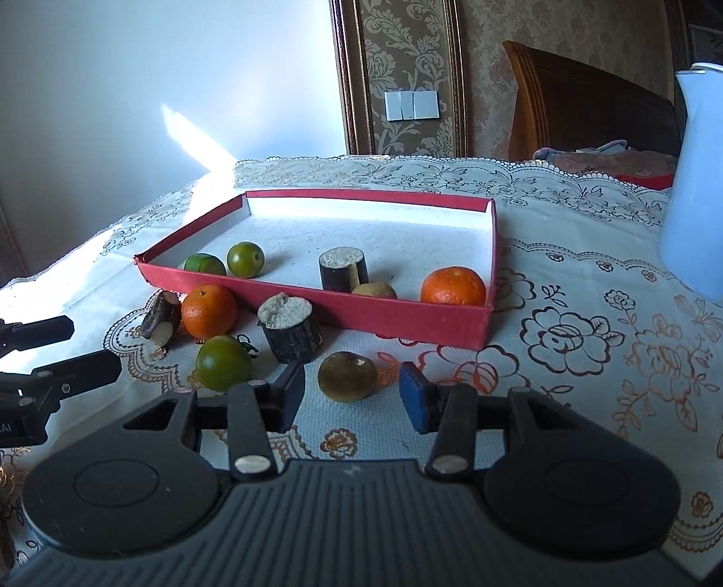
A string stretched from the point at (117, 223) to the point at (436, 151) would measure 91 cm.
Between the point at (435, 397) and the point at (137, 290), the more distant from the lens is the point at (137, 290).
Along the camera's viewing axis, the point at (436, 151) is 99 cm out.
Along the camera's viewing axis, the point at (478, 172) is 52 cm out.
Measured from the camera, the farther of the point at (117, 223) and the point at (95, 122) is the point at (95, 122).
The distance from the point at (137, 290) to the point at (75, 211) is 85 cm.
